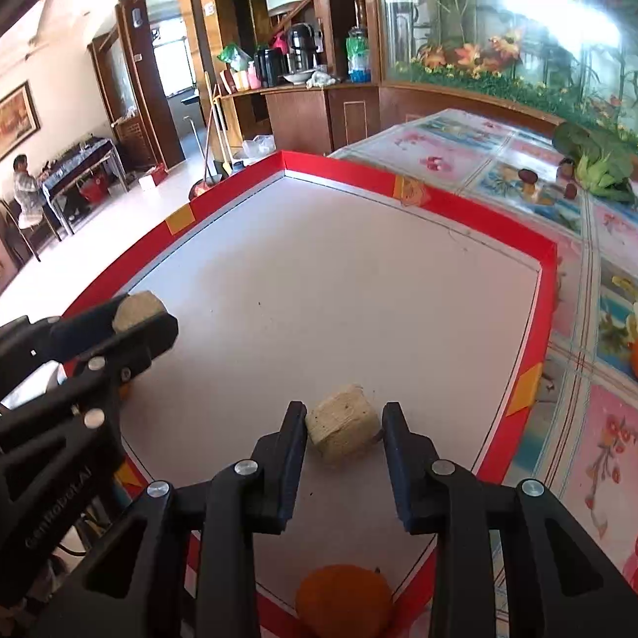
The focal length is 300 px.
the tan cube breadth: 1.0 inches
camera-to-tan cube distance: 4.1 inches
